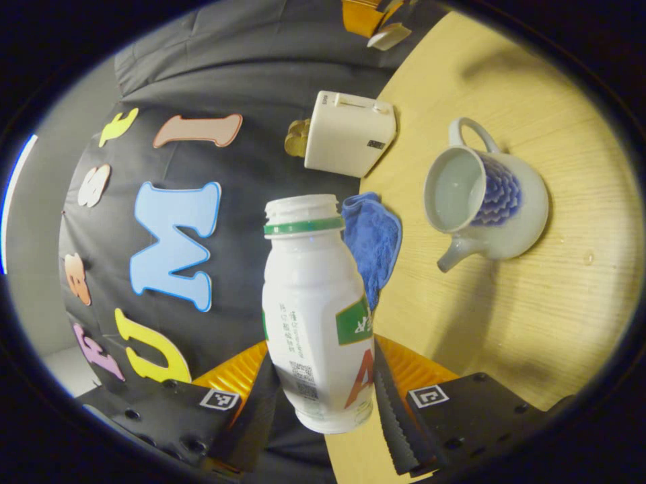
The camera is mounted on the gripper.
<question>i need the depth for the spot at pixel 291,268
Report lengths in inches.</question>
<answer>3.4 inches</answer>
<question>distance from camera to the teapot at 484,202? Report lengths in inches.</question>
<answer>2.9 inches</answer>
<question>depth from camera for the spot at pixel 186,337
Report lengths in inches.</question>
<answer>18.8 inches</answer>
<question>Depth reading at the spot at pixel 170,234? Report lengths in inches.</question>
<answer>19.2 inches</answer>
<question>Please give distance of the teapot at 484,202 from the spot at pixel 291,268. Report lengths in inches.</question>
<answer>3.6 inches</answer>
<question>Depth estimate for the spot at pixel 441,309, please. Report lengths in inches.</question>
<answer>7.4 inches</answer>
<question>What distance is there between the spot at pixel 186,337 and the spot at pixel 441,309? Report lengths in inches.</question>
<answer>25.3 inches</answer>
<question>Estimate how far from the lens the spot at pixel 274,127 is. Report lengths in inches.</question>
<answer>21.7 inches</answer>
